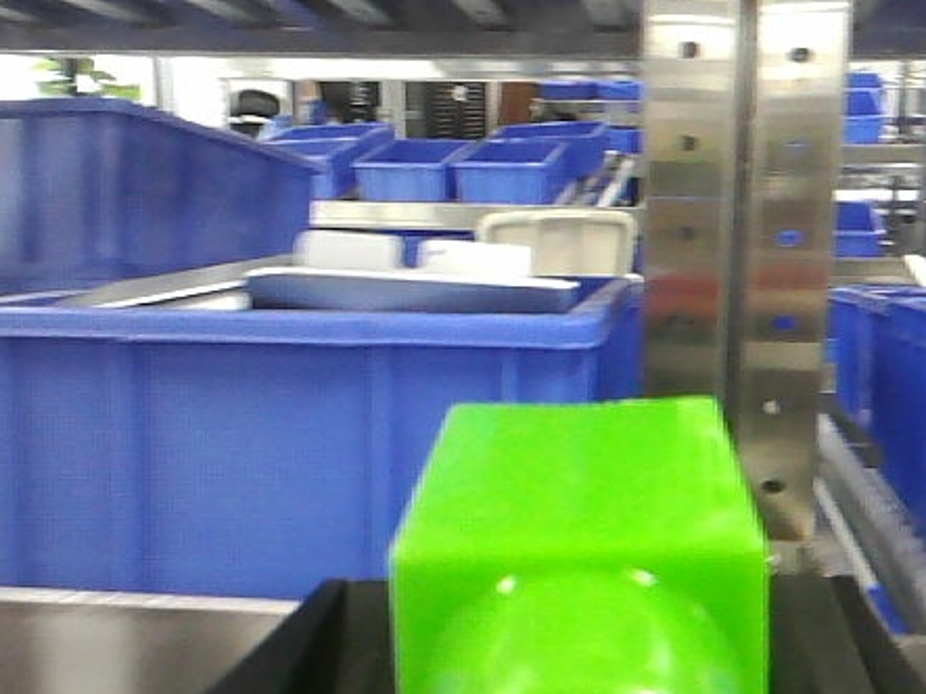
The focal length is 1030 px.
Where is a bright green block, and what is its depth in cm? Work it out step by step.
Pixel: (582, 584)
Edges: (398, 649), (766, 649)
Size in pixels = 766 - 398 = 368 px
True size ≈ 3.1 cm
Distance = focal length · true size / size in pixels = 1030 · 3.1 / 368 = 8.7 cm
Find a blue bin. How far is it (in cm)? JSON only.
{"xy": [316, 408], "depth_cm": 51.0}
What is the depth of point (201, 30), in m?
1.259
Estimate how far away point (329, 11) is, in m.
1.189
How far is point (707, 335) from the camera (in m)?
0.569
